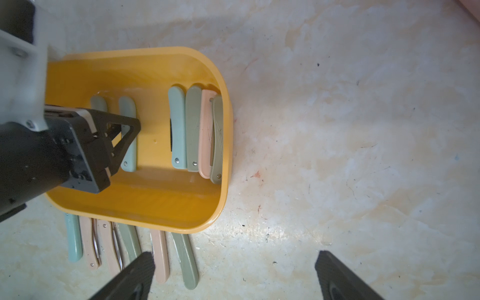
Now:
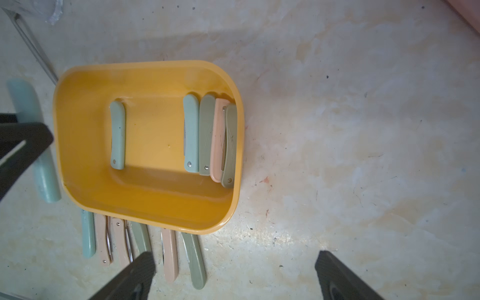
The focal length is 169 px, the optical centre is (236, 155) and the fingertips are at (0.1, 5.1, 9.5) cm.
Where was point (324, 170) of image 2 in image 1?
[316, 163]
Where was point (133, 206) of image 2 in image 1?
[119, 206]
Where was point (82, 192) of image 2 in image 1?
[65, 194]
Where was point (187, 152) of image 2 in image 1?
[174, 148]
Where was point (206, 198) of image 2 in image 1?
[196, 195]
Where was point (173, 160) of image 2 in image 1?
[160, 157]
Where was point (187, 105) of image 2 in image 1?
[172, 97]
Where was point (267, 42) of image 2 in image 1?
[255, 29]
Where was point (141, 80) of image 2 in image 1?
[123, 71]
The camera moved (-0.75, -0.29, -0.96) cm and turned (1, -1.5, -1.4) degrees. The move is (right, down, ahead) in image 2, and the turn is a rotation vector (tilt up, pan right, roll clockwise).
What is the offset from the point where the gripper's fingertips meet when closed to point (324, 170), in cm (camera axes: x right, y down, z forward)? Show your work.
Same point in image 1: (316, 163)
Lens distortion: small
Corrected for the turn = (316, 163) rotated by (-1, 1.5, 1.4) degrees = (321, 168)
Parallax in x = 321 - 324 = -3 px, too small to triangulate
Depth ~ 20.2 cm
Right of the camera = (x - centre x) * depth / focal length = (324 - 236) * 20.2 / 169 = 10.5 cm
Down from the camera = (y - centre y) * depth / focal length = (170 - 155) * 20.2 / 169 = 1.8 cm
Offset = (right, down, depth) - fingertips = (10.5, 1.8, 20.2) - (0.1, 5.1, 9.5) = (10.4, -3.3, 10.7) cm
Between the fingers? no
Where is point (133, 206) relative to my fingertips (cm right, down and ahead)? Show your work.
Same point in image 1: (119, 206)
Lens distortion: small
Corrected for the turn = (119, 206) rotated by (-1, 1.5, 1.4) degrees = (124, 206)
Parallax in x = 124 - 133 = -9 px, too small to triangulate
Depth ~ 22.0 cm
Right of the camera ~ -13.5 cm
Down from the camera ~ 6.1 cm
Offset = (right, down, depth) - fingertips = (-13.5, 6.1, 22.0) - (0.1, 5.1, 9.5) = (-13.6, 1.0, 12.5) cm
Between the fingers? no
